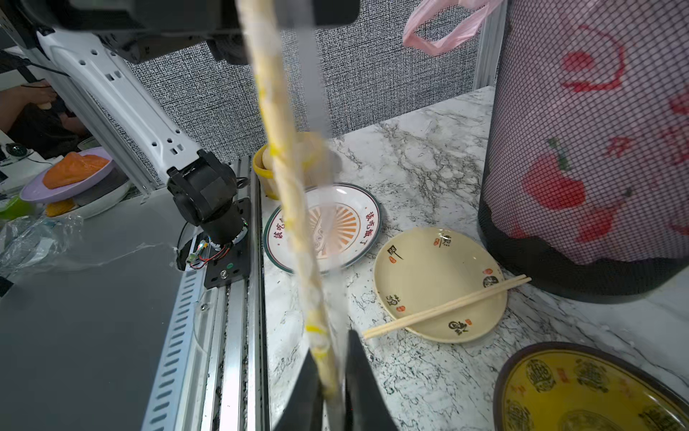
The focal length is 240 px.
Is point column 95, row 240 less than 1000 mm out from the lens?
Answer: Yes.
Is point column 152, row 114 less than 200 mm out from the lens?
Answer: No.
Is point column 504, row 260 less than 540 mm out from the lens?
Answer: Yes.
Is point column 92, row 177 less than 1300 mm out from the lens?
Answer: Yes.
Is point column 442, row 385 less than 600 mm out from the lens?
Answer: Yes.
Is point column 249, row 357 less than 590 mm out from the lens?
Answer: Yes.
